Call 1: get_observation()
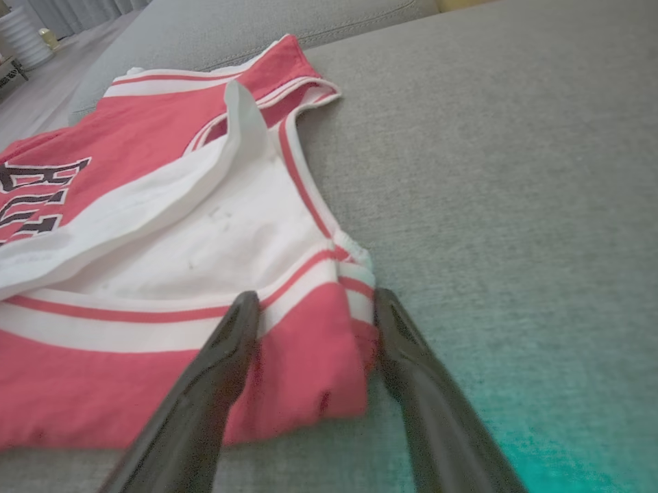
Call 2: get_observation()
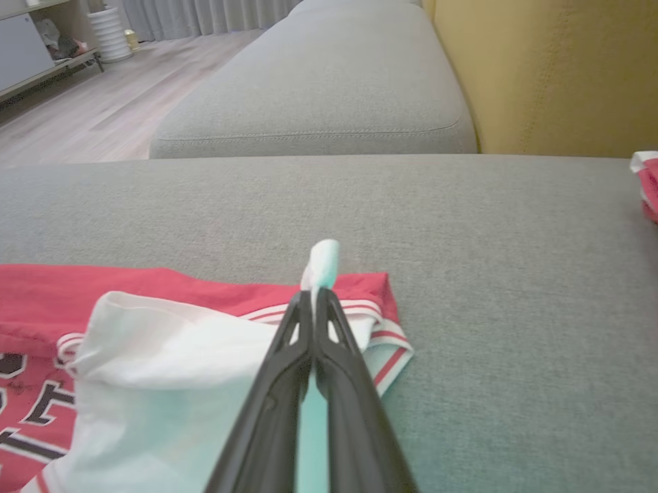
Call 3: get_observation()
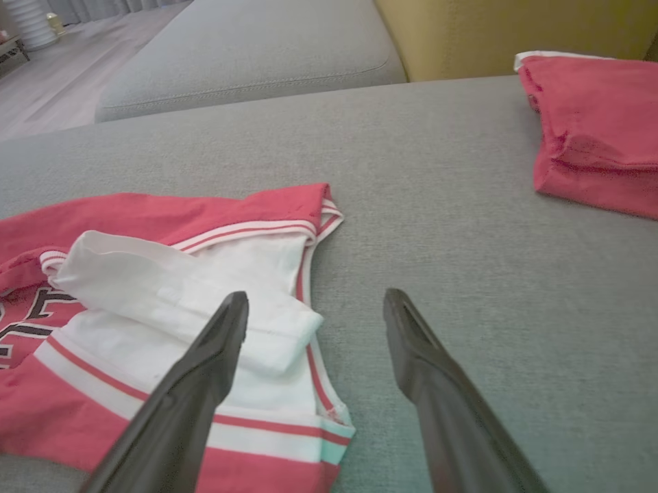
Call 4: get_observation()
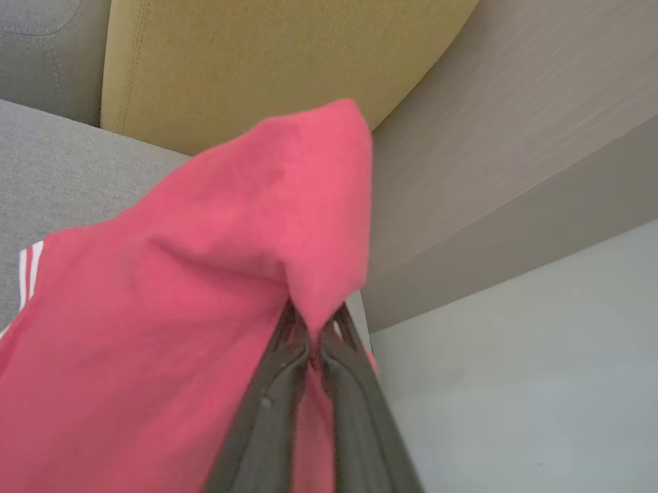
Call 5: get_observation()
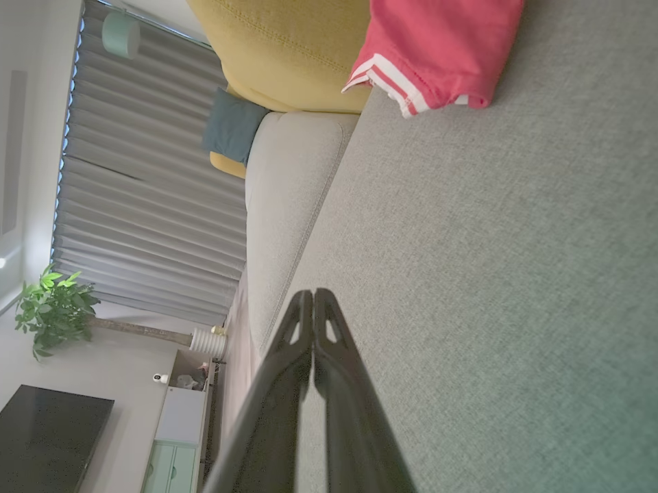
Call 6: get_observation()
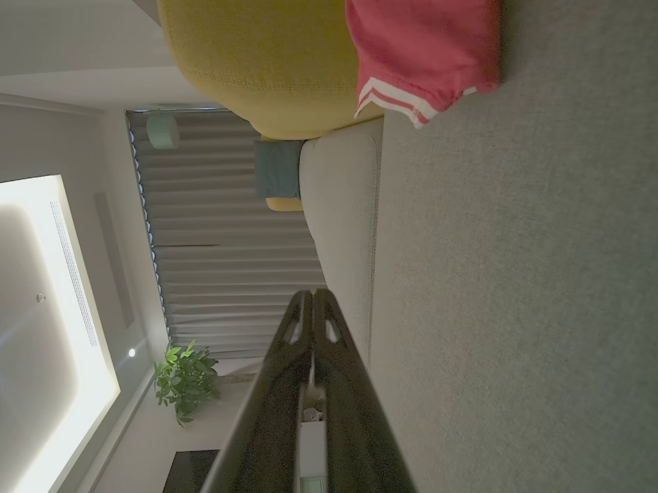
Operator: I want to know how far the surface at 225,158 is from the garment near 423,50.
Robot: My estimate is 3740 millimeters.
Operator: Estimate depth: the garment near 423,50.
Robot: About 189 millimeters from the camera.
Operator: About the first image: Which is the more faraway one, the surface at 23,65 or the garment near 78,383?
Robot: The surface at 23,65 is the farther one.
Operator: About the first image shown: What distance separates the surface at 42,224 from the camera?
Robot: Depth: 155 millimeters.
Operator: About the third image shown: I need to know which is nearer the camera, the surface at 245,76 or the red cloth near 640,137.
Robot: The red cloth near 640,137, by the look of it.
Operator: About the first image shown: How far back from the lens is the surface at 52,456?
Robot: Maybe 91 millimeters.
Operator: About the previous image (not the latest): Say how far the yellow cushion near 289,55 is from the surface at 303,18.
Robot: Around 54 millimeters.
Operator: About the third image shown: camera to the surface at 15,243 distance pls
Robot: The depth is 204 millimeters.
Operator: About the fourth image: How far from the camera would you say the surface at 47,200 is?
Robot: About 234 millimeters.
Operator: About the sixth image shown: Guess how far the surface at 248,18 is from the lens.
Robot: Somewhere near 469 millimeters.
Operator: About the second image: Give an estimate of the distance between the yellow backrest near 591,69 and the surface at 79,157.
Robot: Around 1710 millimeters.
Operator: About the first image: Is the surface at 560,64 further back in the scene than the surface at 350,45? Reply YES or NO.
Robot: NO
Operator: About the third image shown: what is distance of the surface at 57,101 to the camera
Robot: Somewhere near 1664 millimeters.
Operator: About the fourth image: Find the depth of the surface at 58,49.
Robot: 355 millimeters, roughly.
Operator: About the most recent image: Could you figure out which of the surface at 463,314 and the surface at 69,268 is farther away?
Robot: The more distant is the surface at 69,268.
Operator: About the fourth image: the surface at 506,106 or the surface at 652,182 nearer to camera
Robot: The nearer one is the surface at 652,182.
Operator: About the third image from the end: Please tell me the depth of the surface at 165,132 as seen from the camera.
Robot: I'd say 380 millimeters.
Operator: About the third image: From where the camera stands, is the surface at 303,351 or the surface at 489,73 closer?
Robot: The surface at 303,351 is nearer.
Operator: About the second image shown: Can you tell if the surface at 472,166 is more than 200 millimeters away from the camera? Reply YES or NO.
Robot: YES
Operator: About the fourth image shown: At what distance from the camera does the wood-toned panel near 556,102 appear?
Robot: It's 283 millimeters away.
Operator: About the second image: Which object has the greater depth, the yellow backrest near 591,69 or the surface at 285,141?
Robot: The surface at 285,141.
